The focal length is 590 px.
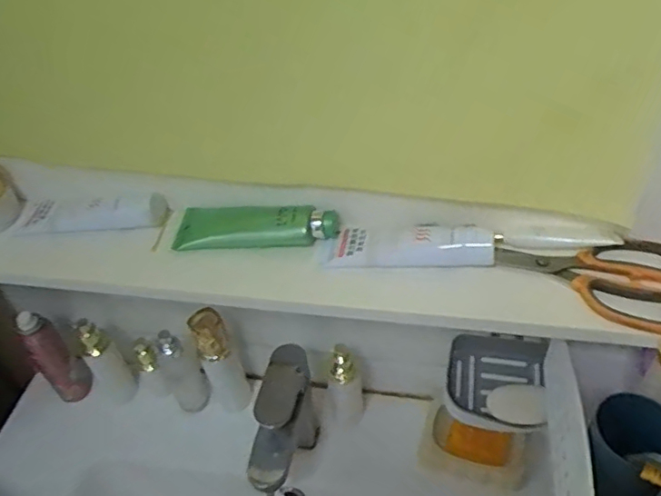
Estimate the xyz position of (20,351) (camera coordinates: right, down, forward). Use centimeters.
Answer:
(-38.4, 12.8, 72.8)

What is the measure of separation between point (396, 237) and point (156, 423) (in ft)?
1.538

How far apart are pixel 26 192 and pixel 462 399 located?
0.508m

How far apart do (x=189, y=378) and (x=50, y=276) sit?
296 mm

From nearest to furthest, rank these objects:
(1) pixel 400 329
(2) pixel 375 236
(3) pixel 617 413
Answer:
(3) pixel 617 413, (2) pixel 375 236, (1) pixel 400 329

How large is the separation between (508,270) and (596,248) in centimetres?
8.1

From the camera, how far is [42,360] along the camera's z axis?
0.747 m

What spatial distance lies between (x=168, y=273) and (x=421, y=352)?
1.226 ft

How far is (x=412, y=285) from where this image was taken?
19.95 inches

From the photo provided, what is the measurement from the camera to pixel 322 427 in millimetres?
763

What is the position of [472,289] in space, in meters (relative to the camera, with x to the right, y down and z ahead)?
(0.122, 0.035, 0.504)

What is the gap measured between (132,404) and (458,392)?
43.6cm

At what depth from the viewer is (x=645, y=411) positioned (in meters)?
0.440

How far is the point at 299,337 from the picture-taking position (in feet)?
2.491

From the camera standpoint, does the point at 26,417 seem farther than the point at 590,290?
Yes

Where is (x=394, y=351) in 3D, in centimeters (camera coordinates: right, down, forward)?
(8.3, 13.4, 76.3)

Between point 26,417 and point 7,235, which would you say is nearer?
point 7,235

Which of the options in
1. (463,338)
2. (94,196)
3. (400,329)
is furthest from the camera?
(400,329)

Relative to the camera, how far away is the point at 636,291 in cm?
48.7

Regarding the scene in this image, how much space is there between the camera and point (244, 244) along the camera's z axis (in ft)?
1.812

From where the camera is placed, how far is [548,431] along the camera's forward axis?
22.73 inches

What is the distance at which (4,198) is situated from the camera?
59.1 centimetres

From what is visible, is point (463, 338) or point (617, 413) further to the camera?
point (463, 338)
